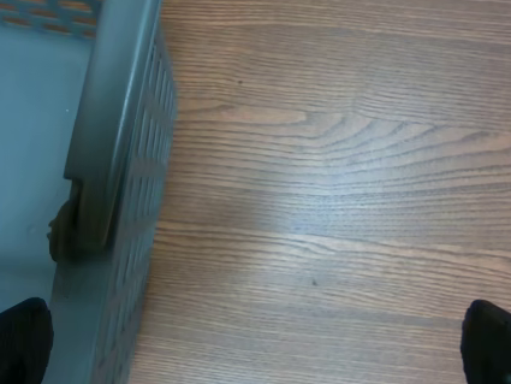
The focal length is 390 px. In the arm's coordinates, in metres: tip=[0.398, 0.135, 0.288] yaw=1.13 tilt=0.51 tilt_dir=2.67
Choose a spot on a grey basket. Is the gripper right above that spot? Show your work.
Grey basket: pixel (16, 101)
Where the gripper would land: (245, 231)
Error right in the image ≈ -0.231 m
Error up in the image ≈ 0.127 m
Image right, in the arm's axes = (cos(yaw), sin(yaw)) = (cos(1.13), sin(1.13)) = (0.427, 0.904)
Image up, in the arm's axes = (-sin(yaw), cos(yaw)) = (-0.904, 0.427)
Move = error right * image right + error up * image up = -0.231 * (0.427, 0.904) + 0.127 * (-0.904, 0.427) = (-0.213, -0.155) m
Goal = tip + move = (0.398, 0.135) + (-0.213, -0.155) = (0.185, -0.020) m
Distance to move = sqrt((-0.213)^2 + (-0.155)^2) = 0.263 m
Lined up (within 0.02 m)? 0.263 >= 0.02, so no
